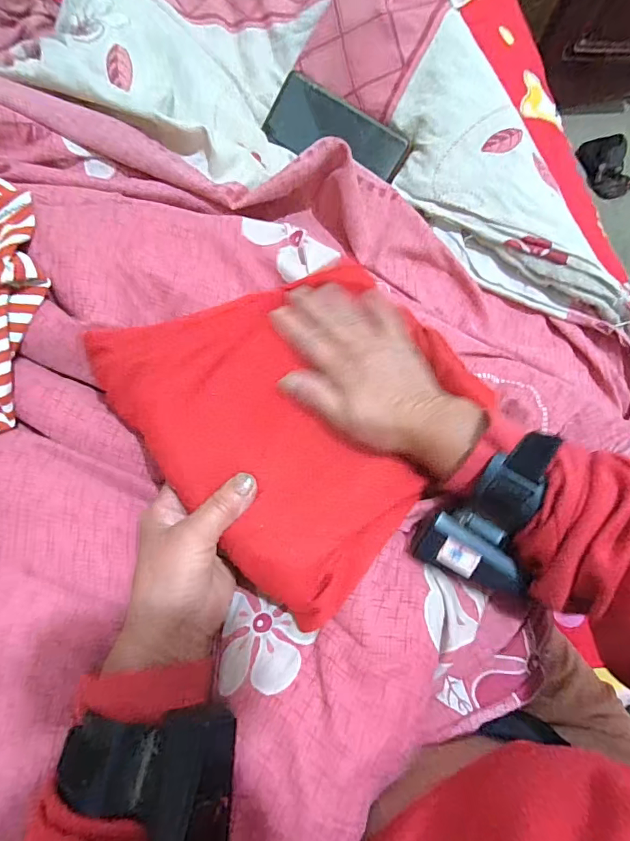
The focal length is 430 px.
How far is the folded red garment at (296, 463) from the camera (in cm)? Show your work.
Edges: (89, 330), (352, 593)
Real size parallel to the image plane ≈ 26.7 cm
Size in the image = √((352 - 89)² + (593 - 330)²) = 372 px
Depth = focal length · real size / size in the image = 430 · 26.7 / 372 = 30.9 cm
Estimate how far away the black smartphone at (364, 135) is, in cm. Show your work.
Edges: (274, 101), (399, 171)
Real size parallel to the image plane ≈ 15.8 cm
Size in the image = √((399 - 274)² + (171 - 101)²) = 143 px
Depth = focal length · real size / size in the image = 430 · 15.8 / 143 = 47.5 cm
